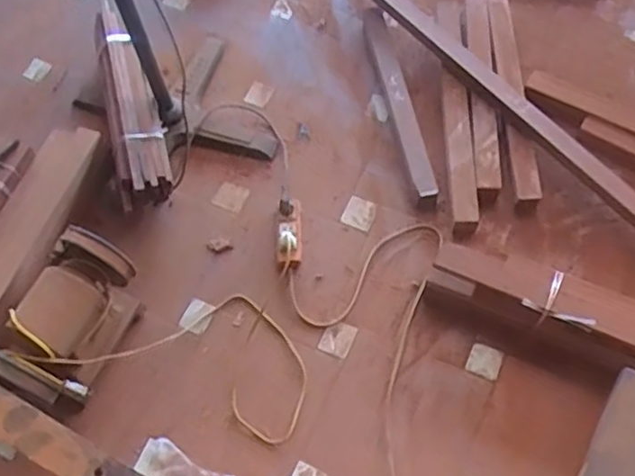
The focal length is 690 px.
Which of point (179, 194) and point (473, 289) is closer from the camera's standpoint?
point (473, 289)

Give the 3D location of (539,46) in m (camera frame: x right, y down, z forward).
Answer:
(0.577, -0.499, 1.790)

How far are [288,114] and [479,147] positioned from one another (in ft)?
1.604

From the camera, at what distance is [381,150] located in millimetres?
1715

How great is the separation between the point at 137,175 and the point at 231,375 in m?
0.486

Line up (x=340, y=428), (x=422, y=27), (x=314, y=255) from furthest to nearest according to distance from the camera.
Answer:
(x=422, y=27), (x=314, y=255), (x=340, y=428)

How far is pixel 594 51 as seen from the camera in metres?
1.819

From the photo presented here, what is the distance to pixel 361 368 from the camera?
1469 mm

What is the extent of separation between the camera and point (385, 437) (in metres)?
1.404

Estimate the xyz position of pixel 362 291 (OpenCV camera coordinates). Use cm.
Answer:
(10.1, 12.1, 154.1)

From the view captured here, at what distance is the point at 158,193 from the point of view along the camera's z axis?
1.588 metres

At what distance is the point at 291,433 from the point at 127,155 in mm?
728

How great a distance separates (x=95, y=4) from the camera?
1.968m

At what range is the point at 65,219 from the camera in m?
1.595

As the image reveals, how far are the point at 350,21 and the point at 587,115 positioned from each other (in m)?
0.677

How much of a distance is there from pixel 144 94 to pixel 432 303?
830 millimetres

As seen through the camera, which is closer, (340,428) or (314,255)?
(340,428)

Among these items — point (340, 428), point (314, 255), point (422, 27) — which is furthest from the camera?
point (422, 27)

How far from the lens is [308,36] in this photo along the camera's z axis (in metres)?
1.872

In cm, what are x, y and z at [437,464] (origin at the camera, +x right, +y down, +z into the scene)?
(23.8, 45.1, 137.2)

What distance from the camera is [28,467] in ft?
4.550

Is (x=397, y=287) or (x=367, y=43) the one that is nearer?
(x=397, y=287)

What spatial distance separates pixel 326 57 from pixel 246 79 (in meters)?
0.228
